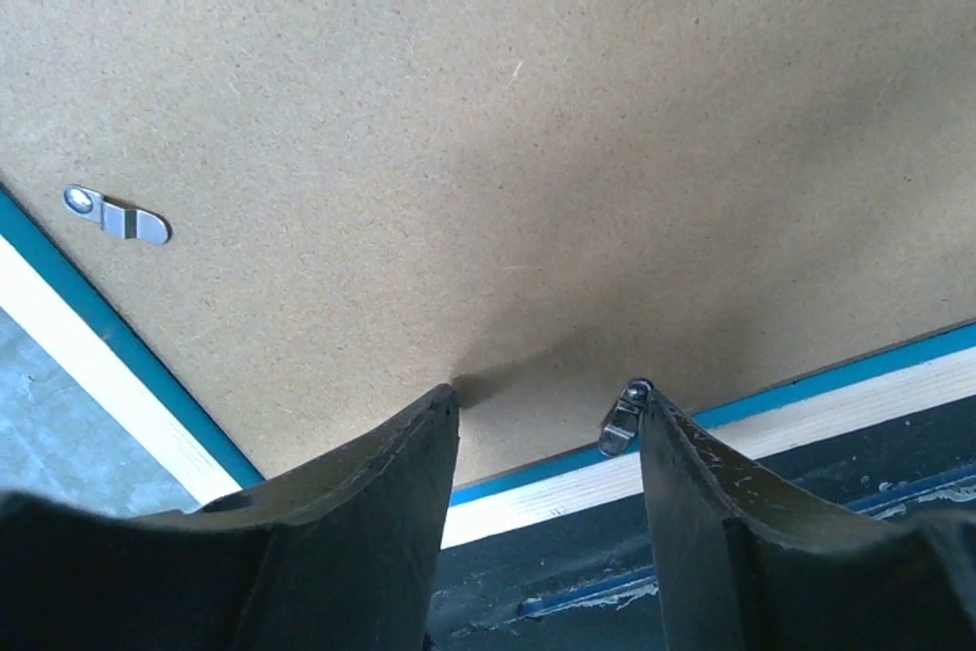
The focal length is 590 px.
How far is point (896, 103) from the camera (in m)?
0.128
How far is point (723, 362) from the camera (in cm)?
16.3
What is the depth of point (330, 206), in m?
0.144
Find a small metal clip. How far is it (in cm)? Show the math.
Pixel: (125, 220)
Endpoints: (62, 197), (169, 238)
Span in pixels = √((169 - 62)² + (238 - 197)²) = 115 px
Physical span ≈ 2.7 cm
Distance from the camera = focal length · physical span / span in pixels = 590 · 2.7 / 115 = 13.9 cm
